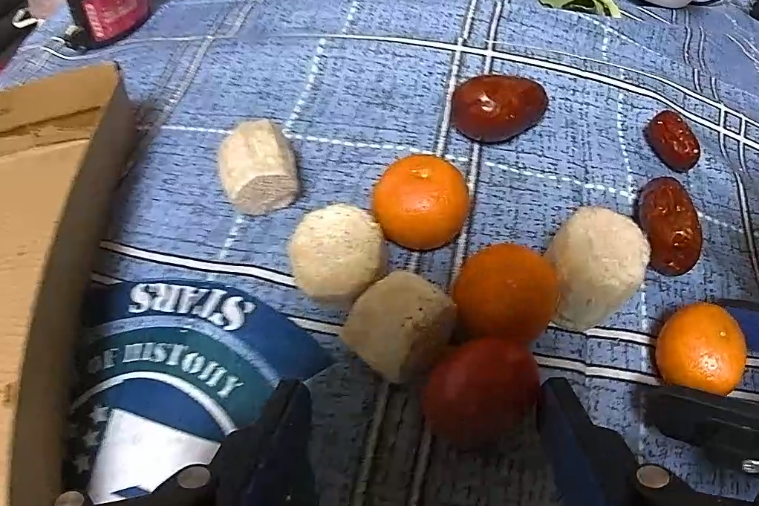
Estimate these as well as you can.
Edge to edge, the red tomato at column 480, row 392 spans 33 millimetres.
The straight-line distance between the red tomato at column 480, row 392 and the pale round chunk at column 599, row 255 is 56 millimetres.
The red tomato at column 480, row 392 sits 111 millimetres from the camera.
